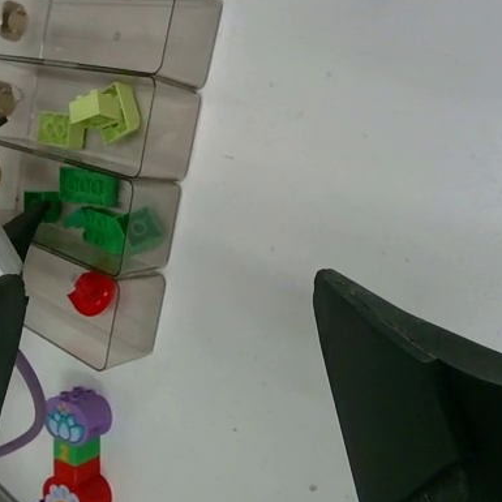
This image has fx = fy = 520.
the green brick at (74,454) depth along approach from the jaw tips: 5.5 centimeters
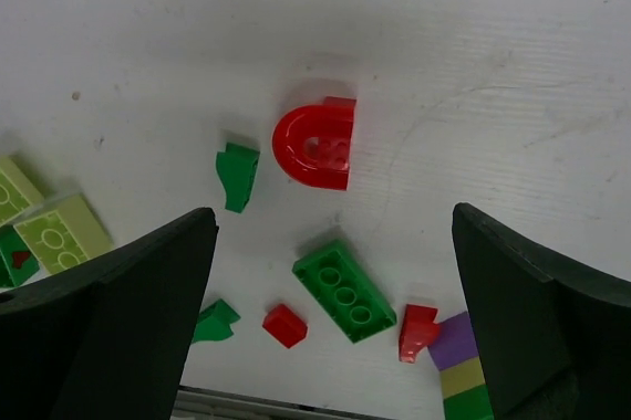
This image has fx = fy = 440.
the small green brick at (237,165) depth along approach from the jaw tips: 6.1 centimeters
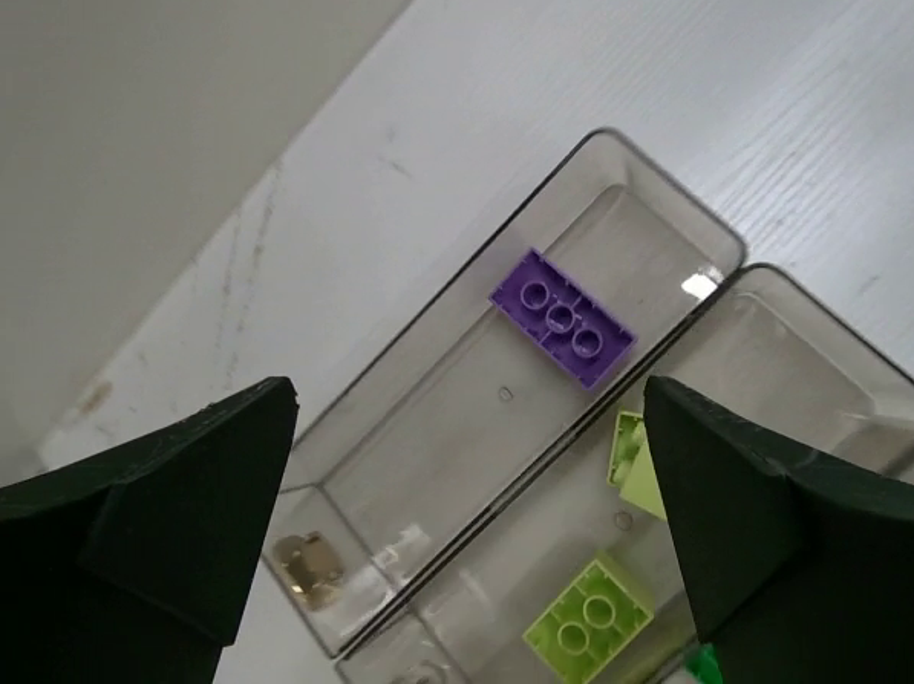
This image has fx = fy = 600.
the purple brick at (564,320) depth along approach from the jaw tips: 8.8 centimeters
